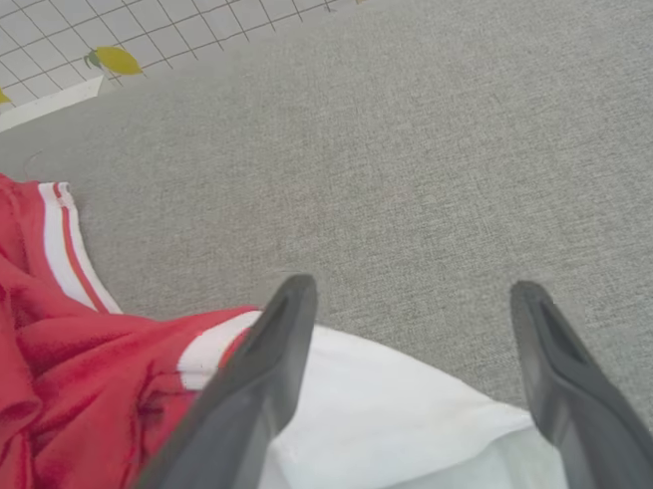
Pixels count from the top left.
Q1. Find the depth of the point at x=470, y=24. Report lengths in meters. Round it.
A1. 0.28

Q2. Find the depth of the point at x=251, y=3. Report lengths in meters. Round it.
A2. 0.82

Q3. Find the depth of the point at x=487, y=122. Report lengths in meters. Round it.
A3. 0.23

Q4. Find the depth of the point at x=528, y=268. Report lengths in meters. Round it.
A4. 0.18

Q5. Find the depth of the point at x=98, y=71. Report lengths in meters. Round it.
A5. 0.91

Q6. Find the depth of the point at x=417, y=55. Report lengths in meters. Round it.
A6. 0.28

